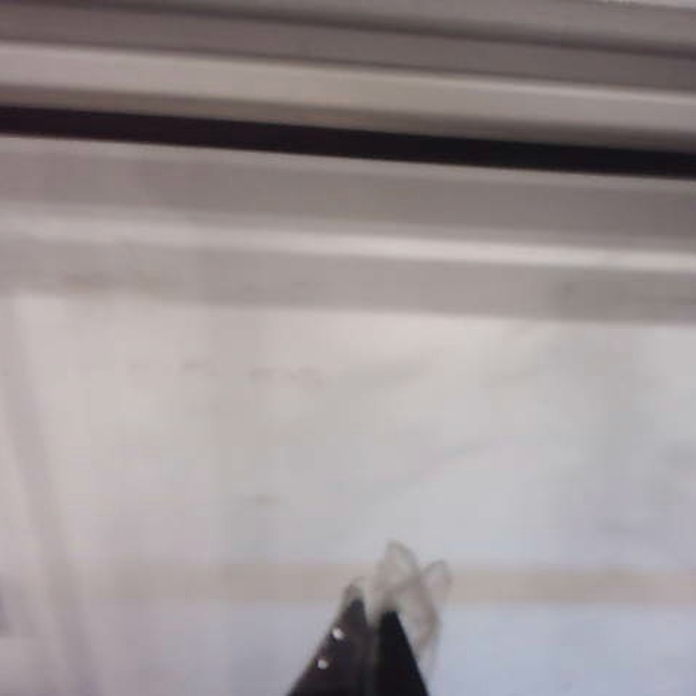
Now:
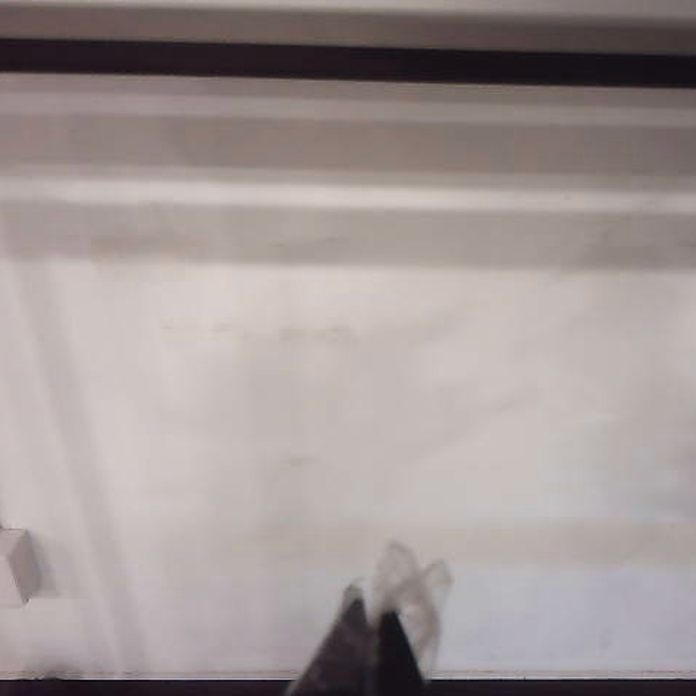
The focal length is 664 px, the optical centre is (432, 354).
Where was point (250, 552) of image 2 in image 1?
[209, 592]
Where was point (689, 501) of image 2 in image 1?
[646, 545]
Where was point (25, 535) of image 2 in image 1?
out of view
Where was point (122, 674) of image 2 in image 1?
out of view
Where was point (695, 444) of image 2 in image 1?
[652, 489]
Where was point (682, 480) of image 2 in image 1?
[639, 524]
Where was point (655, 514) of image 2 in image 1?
[614, 557]
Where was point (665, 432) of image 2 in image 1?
[624, 477]
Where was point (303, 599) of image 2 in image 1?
[261, 641]
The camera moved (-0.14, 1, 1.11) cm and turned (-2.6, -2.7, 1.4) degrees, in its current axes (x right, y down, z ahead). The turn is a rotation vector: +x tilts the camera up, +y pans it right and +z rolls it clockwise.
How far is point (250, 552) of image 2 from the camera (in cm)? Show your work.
In image 1: (209, 592)
Lens distortion: small
Without the rotation = (209, 592) rotated by (2.6, 2.7, -1.4) degrees = (252, 560)
Parallax in y = 560 - 552 = 8 px, too small to triangulate
Depth ≈ 59.0 cm
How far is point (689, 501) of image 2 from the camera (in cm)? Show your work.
In image 1: (646, 545)
Lens distortion: small
Without the rotation = (646, 545) rotated by (2.6, 2.7, -1.4) degrees = (683, 510)
Parallax in y = 510 - 501 = 9 px, too small to triangulate
Depth ≈ 60.0 cm
